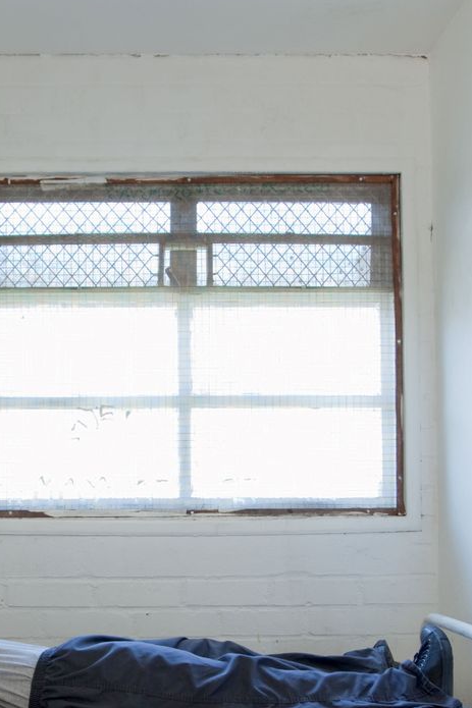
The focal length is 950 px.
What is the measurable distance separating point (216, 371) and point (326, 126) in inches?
39.7

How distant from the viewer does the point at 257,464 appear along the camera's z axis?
355 cm

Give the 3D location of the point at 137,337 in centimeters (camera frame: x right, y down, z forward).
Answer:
(-37, -5, 358)

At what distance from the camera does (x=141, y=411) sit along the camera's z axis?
3.54m

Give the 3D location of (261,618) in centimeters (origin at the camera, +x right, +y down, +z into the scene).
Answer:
(9, 97, 341)

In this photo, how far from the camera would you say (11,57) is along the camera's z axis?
367 centimetres

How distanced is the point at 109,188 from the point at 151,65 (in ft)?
1.57

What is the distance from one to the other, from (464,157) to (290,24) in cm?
77

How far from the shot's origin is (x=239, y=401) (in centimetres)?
357

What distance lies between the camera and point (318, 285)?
3696 mm

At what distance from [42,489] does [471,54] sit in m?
2.09

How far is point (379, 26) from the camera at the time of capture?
3.64 m

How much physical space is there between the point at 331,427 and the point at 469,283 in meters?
0.70

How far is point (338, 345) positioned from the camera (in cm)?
366

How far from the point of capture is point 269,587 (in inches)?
135

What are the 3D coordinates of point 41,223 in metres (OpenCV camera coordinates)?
(-0.74, -0.48, 3.63)

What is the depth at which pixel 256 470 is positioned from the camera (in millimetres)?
3545

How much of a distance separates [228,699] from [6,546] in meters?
1.24
